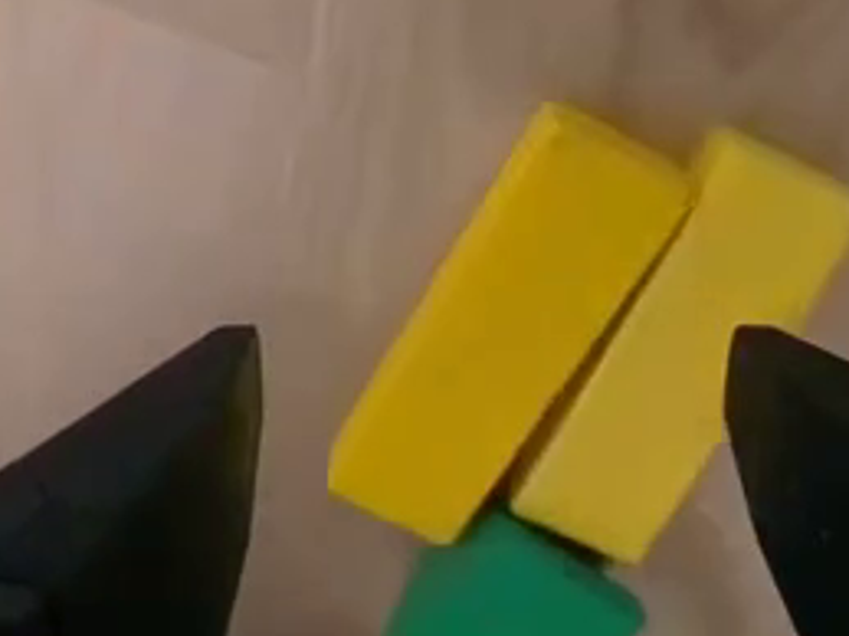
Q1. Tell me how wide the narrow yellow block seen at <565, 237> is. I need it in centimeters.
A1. Close to 2.6 centimeters.

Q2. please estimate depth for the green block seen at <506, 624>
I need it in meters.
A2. Around 0.176 meters.

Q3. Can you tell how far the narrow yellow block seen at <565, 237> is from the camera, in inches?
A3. That's 6.1 inches.

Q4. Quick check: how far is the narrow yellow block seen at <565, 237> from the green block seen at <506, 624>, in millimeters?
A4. Close to 68 millimeters.

